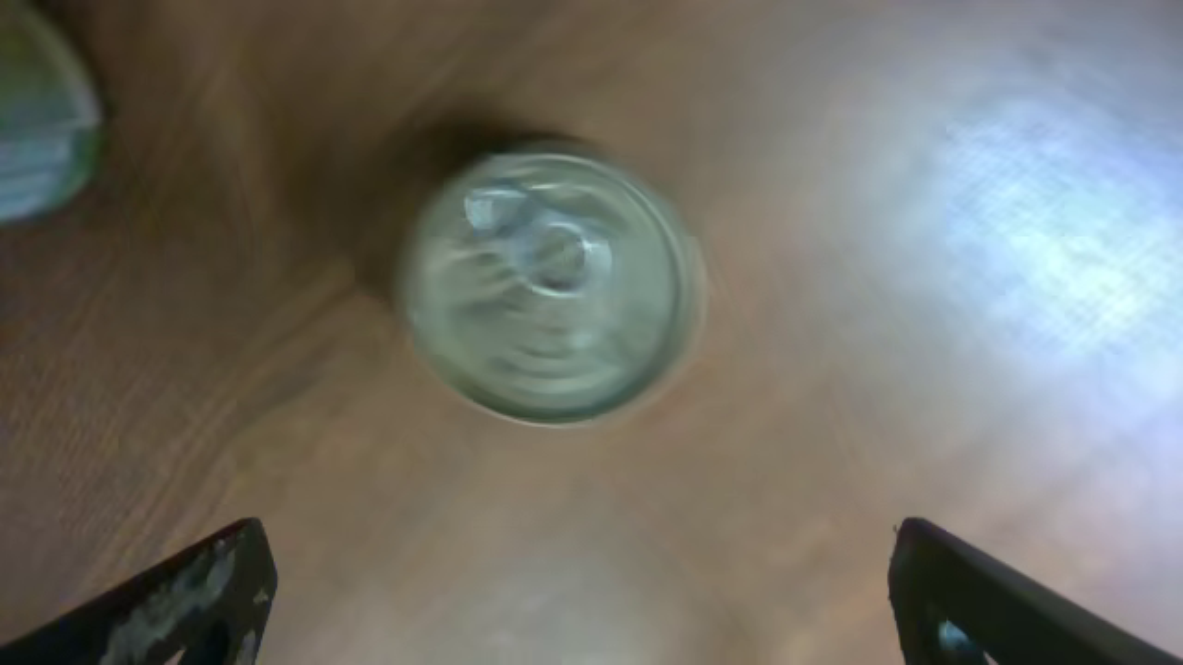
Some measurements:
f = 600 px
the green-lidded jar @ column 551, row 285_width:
7.5 centimeters
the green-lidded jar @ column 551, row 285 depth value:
15.7 centimeters
